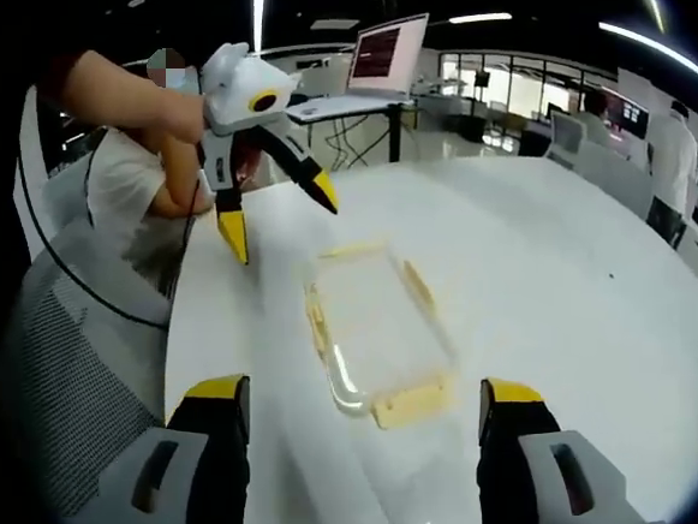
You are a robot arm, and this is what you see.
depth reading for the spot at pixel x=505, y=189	462 mm.
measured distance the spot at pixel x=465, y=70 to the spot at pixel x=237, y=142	5846 mm.
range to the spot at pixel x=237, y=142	229 mm.
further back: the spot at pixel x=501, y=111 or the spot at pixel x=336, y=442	The spot at pixel x=501, y=111.
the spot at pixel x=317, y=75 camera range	4024 mm.
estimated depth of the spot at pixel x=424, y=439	143 mm.
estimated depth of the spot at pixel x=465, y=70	3789 mm.
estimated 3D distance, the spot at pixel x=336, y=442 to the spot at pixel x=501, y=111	5291 mm.
